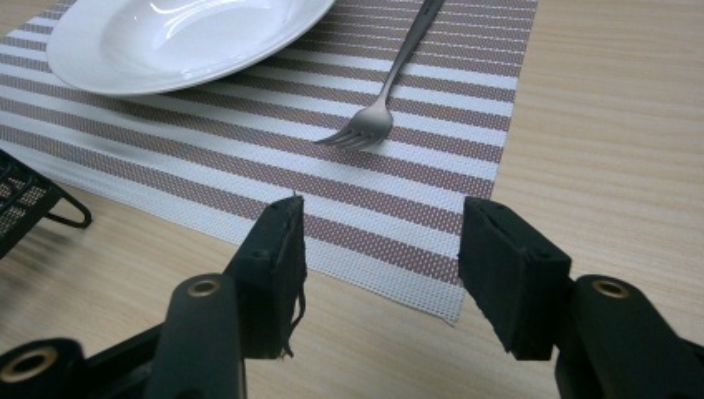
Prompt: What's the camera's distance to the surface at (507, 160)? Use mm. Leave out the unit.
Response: 180

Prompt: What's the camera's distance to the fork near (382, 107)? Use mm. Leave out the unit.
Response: 209

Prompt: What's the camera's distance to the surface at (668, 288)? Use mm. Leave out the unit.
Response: 136

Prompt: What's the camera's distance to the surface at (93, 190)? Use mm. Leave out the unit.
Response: 207

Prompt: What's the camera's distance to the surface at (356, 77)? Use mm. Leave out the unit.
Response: 233

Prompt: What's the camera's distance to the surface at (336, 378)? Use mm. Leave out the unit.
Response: 134

